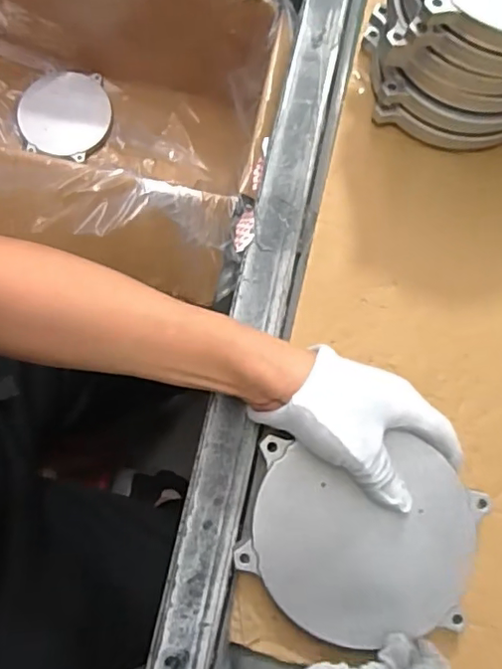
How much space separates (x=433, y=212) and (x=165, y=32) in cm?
44.1

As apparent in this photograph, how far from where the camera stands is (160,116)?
77.1cm

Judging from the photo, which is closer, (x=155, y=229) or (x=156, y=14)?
(x=155, y=229)

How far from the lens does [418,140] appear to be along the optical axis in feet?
1.479

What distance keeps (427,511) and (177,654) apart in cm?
17.6

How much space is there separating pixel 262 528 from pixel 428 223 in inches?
10.09

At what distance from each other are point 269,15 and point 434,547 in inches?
22.59

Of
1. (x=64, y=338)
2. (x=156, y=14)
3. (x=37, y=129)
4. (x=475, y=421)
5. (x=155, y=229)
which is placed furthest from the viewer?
(x=37, y=129)

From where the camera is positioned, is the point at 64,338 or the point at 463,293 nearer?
the point at 64,338

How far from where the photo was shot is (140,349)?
0.326 metres

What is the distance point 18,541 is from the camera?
454 millimetres

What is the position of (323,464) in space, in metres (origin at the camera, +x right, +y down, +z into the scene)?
(0.041, 0.078, 0.355)

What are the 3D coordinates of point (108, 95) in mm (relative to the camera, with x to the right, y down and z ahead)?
(-212, -354, 775)

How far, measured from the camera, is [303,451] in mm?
353

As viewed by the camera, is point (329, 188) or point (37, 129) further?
point (37, 129)

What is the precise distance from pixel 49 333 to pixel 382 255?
0.820ft

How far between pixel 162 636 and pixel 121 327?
0.194m

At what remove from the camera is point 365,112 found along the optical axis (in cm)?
45.1

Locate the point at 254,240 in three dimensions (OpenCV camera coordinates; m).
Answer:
(0.000, -0.073, 0.417)

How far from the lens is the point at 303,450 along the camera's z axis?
35.3 cm

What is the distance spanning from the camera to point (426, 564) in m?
0.357

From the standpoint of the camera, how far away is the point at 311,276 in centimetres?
41.8

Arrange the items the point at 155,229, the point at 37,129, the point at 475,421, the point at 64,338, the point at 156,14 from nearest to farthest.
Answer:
the point at 64,338
the point at 475,421
the point at 155,229
the point at 156,14
the point at 37,129
